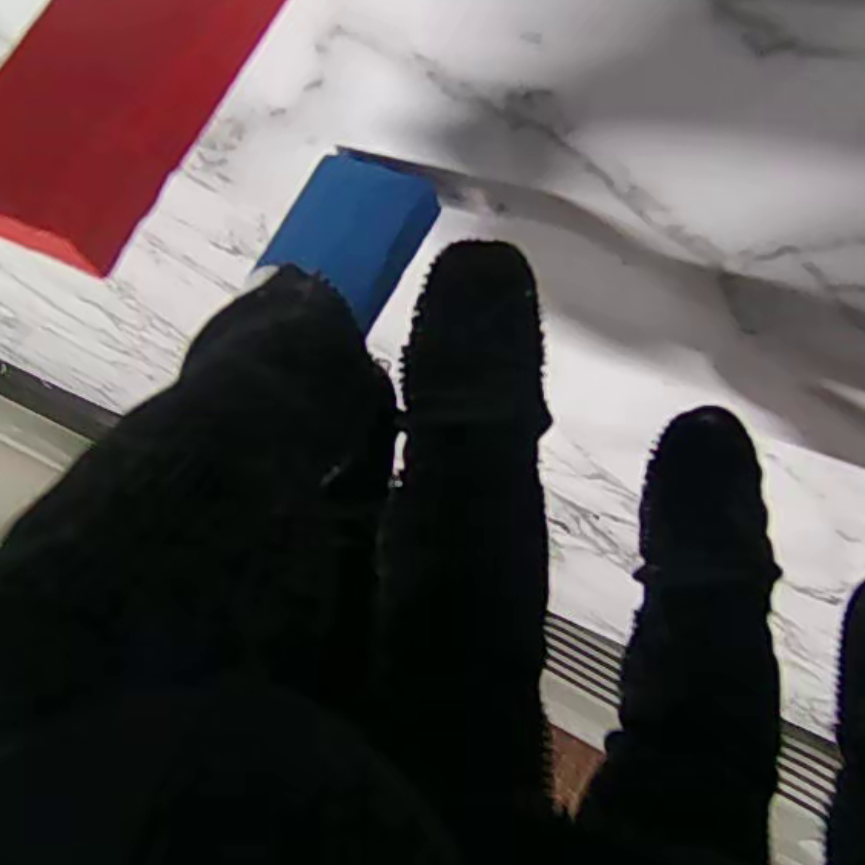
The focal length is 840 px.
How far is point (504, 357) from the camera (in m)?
0.107
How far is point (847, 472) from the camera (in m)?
0.145
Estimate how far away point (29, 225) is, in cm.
7.7
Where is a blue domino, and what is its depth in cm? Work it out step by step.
Position in the image: (360, 220)
Edges: (299, 197), (408, 262)
Span in the image = sqrt((408 - 299)**2 + (262 - 197)**2) = 127 px
True span ~ 1.8 cm
Depth = focal length * true span / span in the image = 840 * 1.8 / 127 = 11.9 cm
